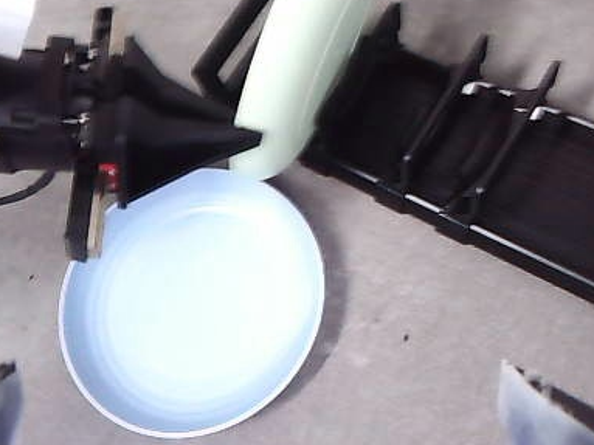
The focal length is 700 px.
Robot self-check: advance 20 cm in gripper direction; still short of the round shallow plate @ (x=189, y=326)?
Yep
Where's the round shallow plate @ (x=189, y=326) relative to the claw, left or right? Use a full sentence.
Aligning the TCP with the round shallow plate @ (x=189, y=326) requires a shift to the left.
